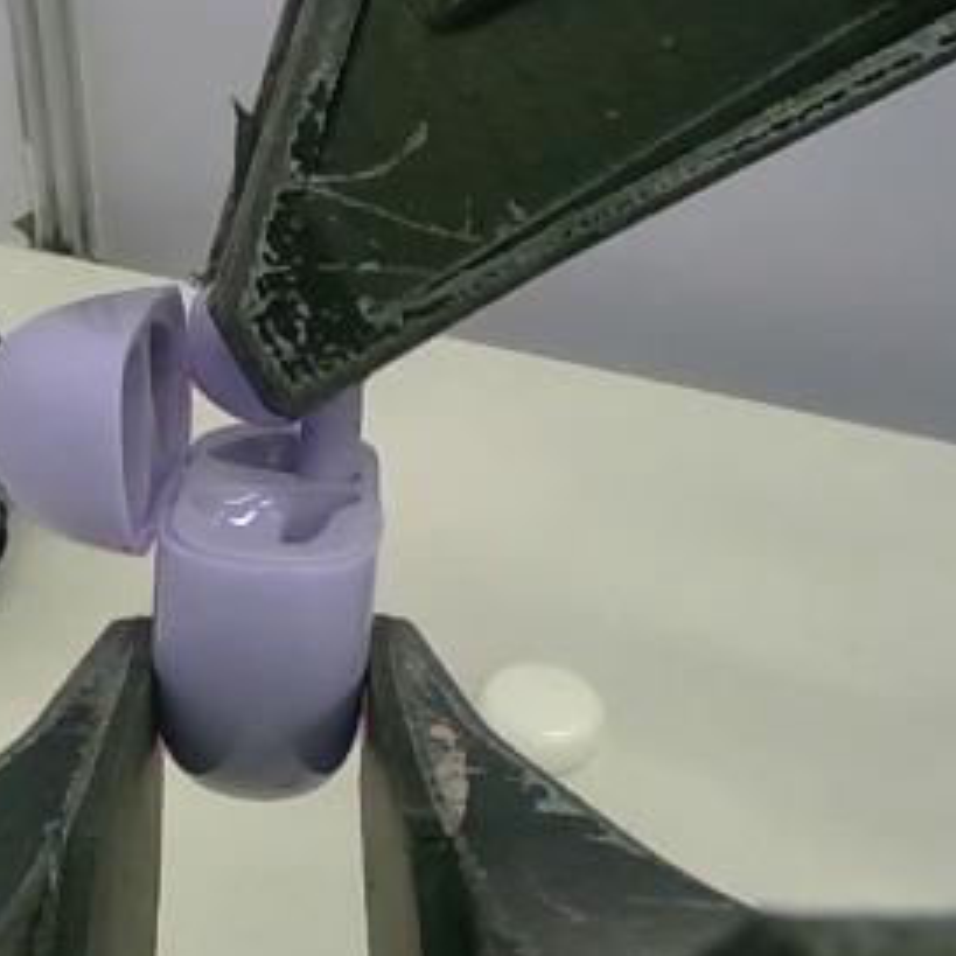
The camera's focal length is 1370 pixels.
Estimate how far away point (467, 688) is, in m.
0.54
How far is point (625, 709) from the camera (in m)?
0.53
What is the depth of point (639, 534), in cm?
62.8
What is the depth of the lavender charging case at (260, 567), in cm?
12.7
